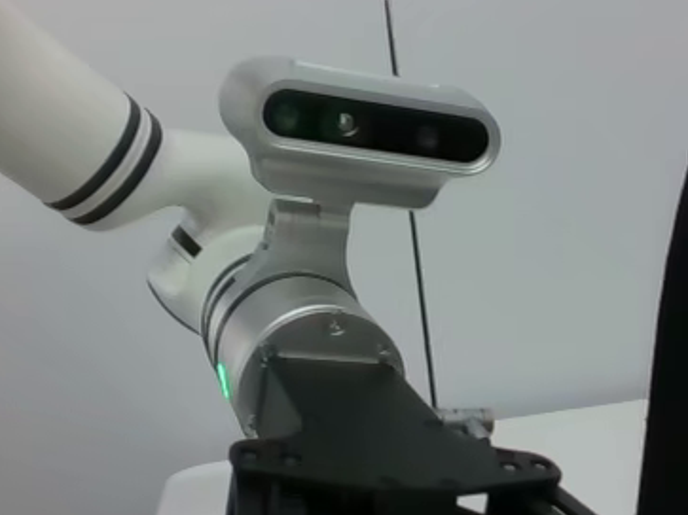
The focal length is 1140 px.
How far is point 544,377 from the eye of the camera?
84.5 cm

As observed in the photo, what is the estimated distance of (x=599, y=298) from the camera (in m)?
0.840

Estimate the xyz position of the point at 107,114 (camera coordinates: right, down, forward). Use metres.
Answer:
(-0.106, -0.064, 0.521)

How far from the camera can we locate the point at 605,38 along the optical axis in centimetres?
81.8

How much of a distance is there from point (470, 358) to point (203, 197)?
0.341 meters

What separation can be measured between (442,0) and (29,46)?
38.5cm

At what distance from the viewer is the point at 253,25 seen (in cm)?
80.6

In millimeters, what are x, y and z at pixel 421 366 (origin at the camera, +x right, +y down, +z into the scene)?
(57, 80, 841)

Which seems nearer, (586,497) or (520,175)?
(586,497)

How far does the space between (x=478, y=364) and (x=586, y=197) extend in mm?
146

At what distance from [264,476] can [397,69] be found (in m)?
0.553

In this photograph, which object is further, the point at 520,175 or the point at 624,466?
the point at 520,175

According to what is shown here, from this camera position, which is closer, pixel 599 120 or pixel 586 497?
pixel 586 497

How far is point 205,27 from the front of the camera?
806 mm

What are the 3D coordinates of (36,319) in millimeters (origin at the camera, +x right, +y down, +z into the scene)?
(-222, 45, 850)

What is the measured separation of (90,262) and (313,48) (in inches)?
8.83

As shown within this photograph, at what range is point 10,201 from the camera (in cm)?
83.9

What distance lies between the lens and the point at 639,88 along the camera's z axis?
0.824 meters

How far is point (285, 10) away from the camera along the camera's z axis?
806 millimetres

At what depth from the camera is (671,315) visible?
0.259m

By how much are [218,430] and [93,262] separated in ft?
0.507
